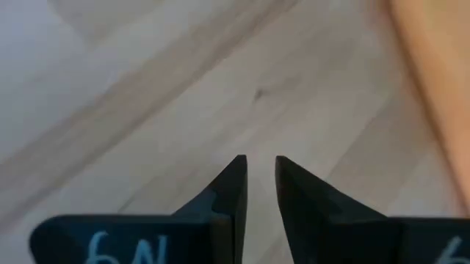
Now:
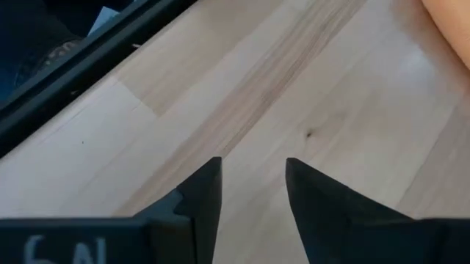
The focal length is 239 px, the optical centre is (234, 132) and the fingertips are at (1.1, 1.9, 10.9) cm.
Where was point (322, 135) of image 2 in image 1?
[270, 98]
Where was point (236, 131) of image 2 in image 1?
[183, 79]
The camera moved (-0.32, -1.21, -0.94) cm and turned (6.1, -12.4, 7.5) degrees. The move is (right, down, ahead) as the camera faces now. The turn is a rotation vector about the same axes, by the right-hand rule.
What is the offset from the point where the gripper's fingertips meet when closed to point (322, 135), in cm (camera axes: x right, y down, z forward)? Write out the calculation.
In image 1: (270, 98)
Lens distortion: small
Corrected for the turn = (270, 98) rotated by (-6.1, 12.4, -7.5) degrees = (321, 114)
Disparity in y = 114 - 135 = -21 px
Pixels from centre = 114 - 132 = -18 px
Depth = (focal length * move down - pixels from centre * move ahead) / disparity = (239 * (-1.21) - (-18) * (-0.94)) / (-21) = (-289.19 - 16.92) / (-21) = -306.11 / (-21) = 14.6 cm
Right of the camera = (x - centre x) * depth / focal length = (322 - 234) * 14.6 / 239 = 5.4 cm
Down from the camera = (y - centre y) * depth / focal length = (135 - 132) * 14.6 / 239 = 0.2 cm
Offset = (right, down, depth) - fingertips = (5.4, 0.2, 14.6) - (1.1, 1.9, 10.9) = (4.3, -1.7, 3.7) cm
If I closed now, would that point be between the fingertips? no
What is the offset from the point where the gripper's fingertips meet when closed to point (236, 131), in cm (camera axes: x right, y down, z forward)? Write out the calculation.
In image 1: (183, 79)
Lens distortion: small
Corrected for the turn = (183, 79) rotated by (-6.1, 12.4, -7.5) degrees = (231, 110)
Disparity in y = 110 - 131 = -21 px
Pixels from centre = 110 - 132 = -22 px
Depth = (focal length * move down - pixels from centre * move ahead) / disparity = (239 * (-1.21) - (-22) * (-0.94)) / (-21) = (-289.19 - 20.68) / (-21) = -309.87 / (-21) = 14.8 cm
Right of the camera = (x - centre x) * depth / focal length = (236 - 234) * 14.8 / 239 = 0.1 cm
Down from the camera = (y - centre y) * depth / focal length = (131 - 132) * 14.8 / 239 = -0.1 cm
Offset = (right, down, depth) - fingertips = (0.1, -0.1, 14.8) - (1.1, 1.9, 10.9) = (-1.0, -2.0, 3.9) cm
If I closed now, would that point be between the fingertips? no
